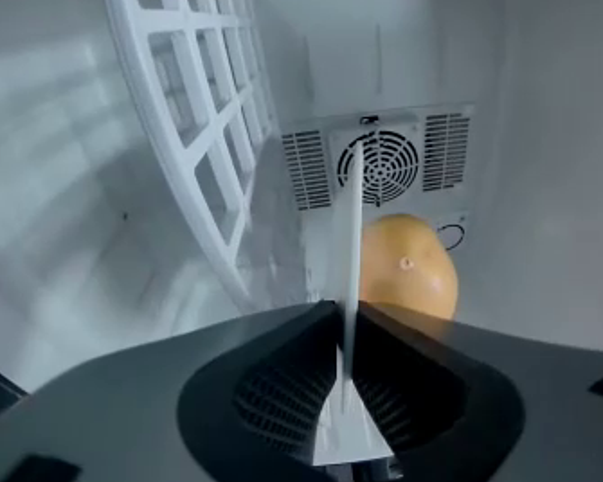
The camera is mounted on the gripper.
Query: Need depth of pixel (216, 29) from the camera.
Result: 0.082 m
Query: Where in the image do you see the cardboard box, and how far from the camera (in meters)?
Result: not in the image
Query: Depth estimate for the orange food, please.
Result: 0.127 m
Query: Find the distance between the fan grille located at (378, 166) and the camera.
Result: 0.243 m
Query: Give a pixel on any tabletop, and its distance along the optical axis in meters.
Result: tabletop not found
